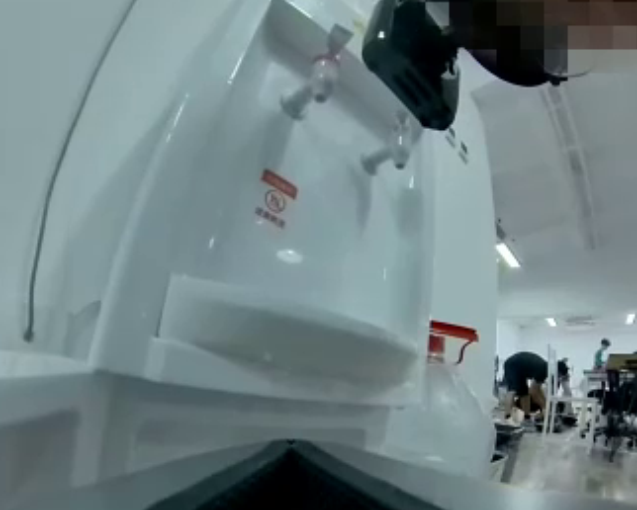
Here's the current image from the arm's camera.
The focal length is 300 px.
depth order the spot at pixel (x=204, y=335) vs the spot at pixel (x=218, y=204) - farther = spot at pixel (x=218, y=204)
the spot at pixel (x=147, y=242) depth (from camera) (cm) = 14.2
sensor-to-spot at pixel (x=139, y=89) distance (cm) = 39.2
